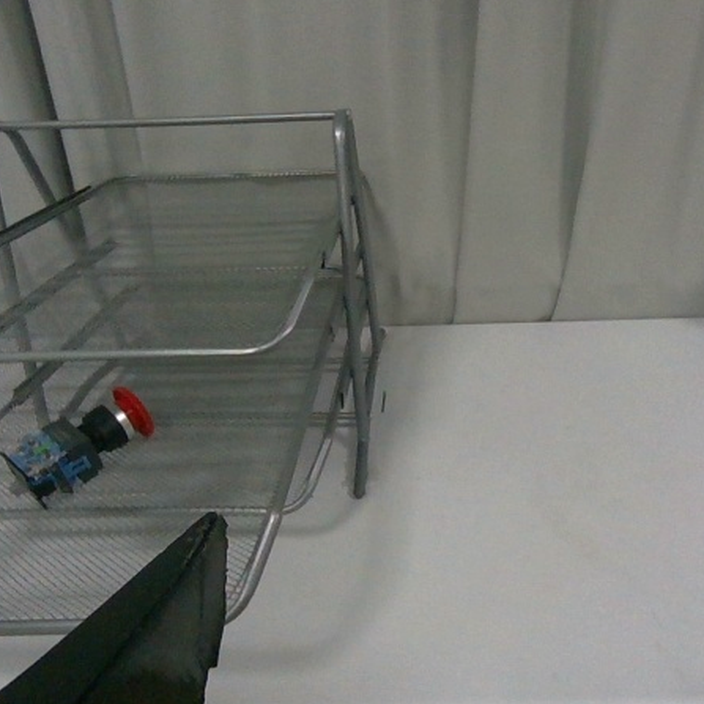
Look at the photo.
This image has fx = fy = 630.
Question: Does dragging the button near column 77, row 438 leftward take it away from the middle of the image?
(A) no
(B) yes
Answer: (B) yes

Question: If the camera pans left, does the button near column 77, row 438 leave the frame earlier or later than whatever is at the centre right now?
(A) earlier
(B) later
Answer: (B) later

